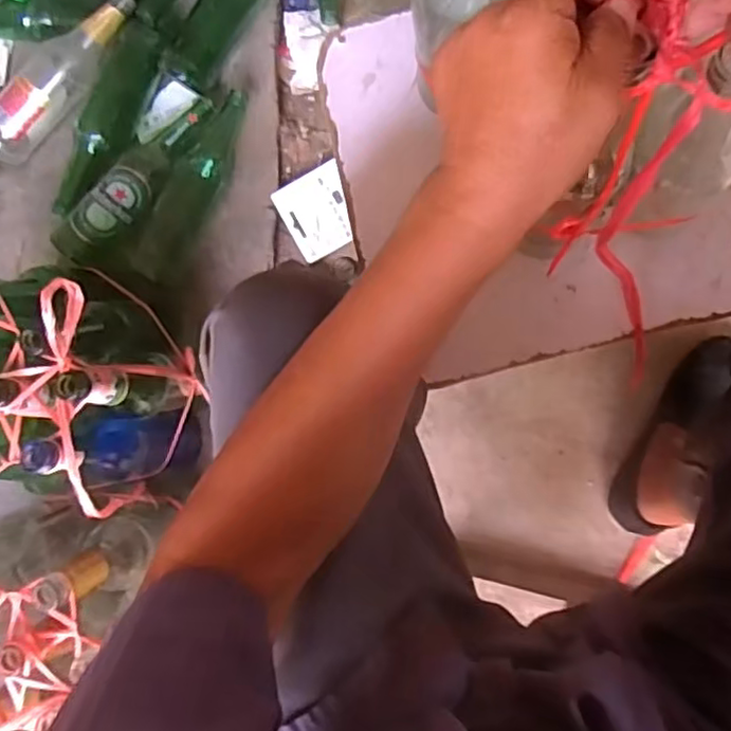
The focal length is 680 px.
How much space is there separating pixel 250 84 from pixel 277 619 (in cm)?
69.6

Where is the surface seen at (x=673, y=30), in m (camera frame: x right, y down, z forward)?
(0.147, -0.161, 0.302)

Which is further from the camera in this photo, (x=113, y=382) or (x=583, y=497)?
(x=583, y=497)

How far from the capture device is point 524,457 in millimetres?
817

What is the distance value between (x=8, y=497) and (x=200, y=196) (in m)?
0.45

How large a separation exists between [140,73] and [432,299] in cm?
70.2

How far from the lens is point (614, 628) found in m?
0.48

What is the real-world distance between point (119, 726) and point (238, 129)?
2.345ft

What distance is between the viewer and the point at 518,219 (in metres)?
0.29

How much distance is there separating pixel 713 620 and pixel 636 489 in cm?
31.7

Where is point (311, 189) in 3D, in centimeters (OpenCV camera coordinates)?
(-6.8, -22.8, 86.6)

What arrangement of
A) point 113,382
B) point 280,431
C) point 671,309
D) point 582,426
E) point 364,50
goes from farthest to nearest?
1. point 582,426
2. point 113,382
3. point 364,50
4. point 671,309
5. point 280,431

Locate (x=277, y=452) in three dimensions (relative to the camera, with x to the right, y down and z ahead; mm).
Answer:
(-40, 39, 326)

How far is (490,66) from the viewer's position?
26.7cm

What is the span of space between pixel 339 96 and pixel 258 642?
0.44 m

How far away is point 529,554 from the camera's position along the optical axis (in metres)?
0.83

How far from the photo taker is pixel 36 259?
0.90 meters

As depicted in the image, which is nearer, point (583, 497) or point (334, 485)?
point (334, 485)

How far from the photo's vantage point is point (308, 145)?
0.87 meters

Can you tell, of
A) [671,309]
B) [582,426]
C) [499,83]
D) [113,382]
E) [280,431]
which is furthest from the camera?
[582,426]

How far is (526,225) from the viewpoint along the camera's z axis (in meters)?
0.29

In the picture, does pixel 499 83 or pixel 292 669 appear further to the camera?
pixel 292 669

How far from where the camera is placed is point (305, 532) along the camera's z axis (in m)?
0.34
